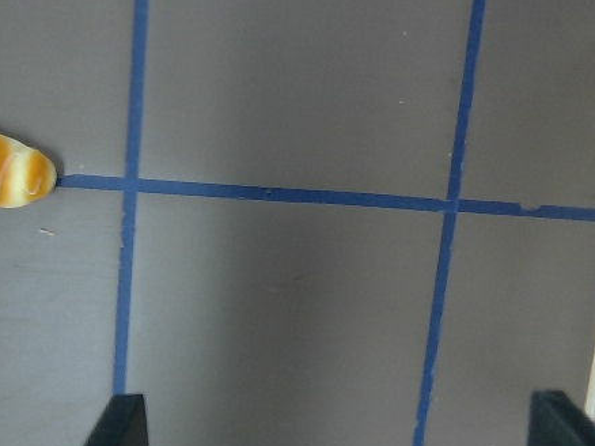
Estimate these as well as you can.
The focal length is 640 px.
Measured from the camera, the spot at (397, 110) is 18.6 in away.
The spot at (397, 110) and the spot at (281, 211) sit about 4.4 in from each other.
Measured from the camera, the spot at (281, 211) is 18.6 in away.
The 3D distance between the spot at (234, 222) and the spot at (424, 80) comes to 6.8 in.
